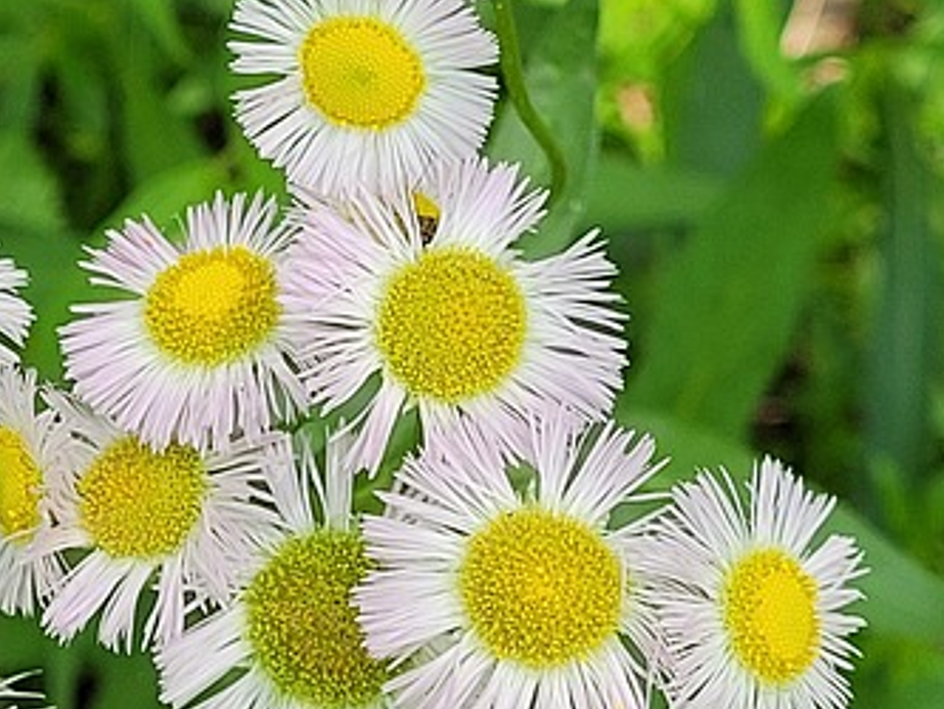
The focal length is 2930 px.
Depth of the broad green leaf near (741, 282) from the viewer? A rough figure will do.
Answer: 10 inches
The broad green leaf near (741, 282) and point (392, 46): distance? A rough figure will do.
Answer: 3 inches
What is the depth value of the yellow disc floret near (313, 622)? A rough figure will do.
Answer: 7 inches
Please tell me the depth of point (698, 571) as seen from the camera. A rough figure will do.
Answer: 6 inches
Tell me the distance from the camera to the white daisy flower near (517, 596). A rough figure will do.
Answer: 6 inches
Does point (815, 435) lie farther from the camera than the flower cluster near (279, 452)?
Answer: Yes
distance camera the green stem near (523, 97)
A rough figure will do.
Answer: 7 inches
